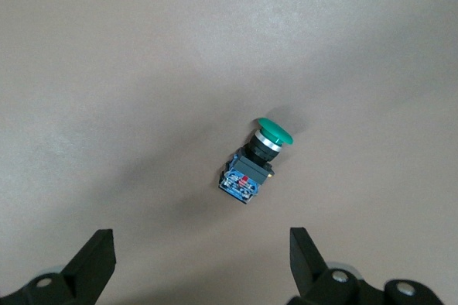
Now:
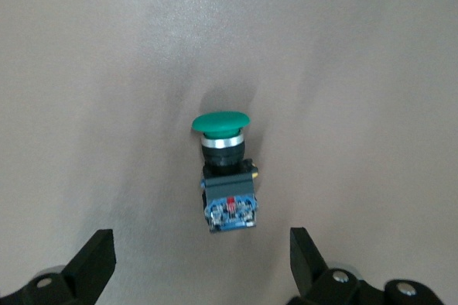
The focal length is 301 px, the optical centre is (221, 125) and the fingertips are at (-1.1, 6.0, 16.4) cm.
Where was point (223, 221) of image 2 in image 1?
[231, 187]
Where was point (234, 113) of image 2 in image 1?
[285, 132]
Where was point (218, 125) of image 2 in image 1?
[275, 131]
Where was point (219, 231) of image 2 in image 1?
[223, 190]
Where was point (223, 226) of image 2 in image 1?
[228, 189]
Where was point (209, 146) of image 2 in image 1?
[258, 138]
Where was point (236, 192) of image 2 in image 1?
[251, 176]
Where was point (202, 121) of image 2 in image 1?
[266, 121]
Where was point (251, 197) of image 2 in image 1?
[257, 186]
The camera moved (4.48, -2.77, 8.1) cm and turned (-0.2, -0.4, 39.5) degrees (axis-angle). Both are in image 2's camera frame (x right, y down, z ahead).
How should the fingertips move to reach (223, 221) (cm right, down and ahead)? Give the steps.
In image 1: (231, 187)
Lens distortion: small
Corrected for the turn = (231, 187) rotated by (0.2, 0.4, -39.5) degrees = (270, 165)
Shift in y = 165 - 221 = -56 px
Pixels from centre = 165 - 125 = 40 px
Depth = (focal length * move down - pixels from centre * move ahead) / shift = (301 * (-2.77) - 40 * 8.1) / (-56) = (-833.77 - 324) / (-56) = -1157.77 / (-56) = 20.7 cm
Right of the camera = (x - centre x) * depth / focal length = (223 - 221) * 20.7 / 301 = 0.1 cm
Down from the camera = (y - centre y) * depth / focal length = (221 - 125) * 20.7 / 301 = 6.6 cm
From the fingertips = (right, down, depth) - fingertips = (0.1, 6.6, 20.7) - (-1.1, 6.0, 16.4) = (1.2, 0.6, 4.3) cm
Is that point where the fingertips would close? no
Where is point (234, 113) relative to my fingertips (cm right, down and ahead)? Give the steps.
In image 1: (285, 132)
Lens distortion: small
Corrected for the turn = (285, 132) rotated by (0.2, 0.4, -39.5) degrees = (277, 88)
Shift in x = 277 - 234 = 43 px
Pixels from centre = 277 - 221 = 56 px
Depth = (focal length * move right - pixels from centre * move ahead) / shift = (301 * 4.48 - 56 * 8.1) / 43 = (1348.48 - 453.6) / 43 = 894.88 / 43 = 20.8 cm
Right of the camera = (x - centre x) * depth / focal length = (234 - 221) * 20.8 / 301 = 0.9 cm
Down from the camera = (y - centre y) * depth / focal length = (113 - 125) * 20.8 / 301 = -0.8 cm
From the fingertips = (right, down, depth) - fingertips = (0.9, -0.8, 20.8) - (-1.1, 6.0, 16.4) = (2.0, -6.8, 4.4) cm
Is that point where the fingertips would close? no
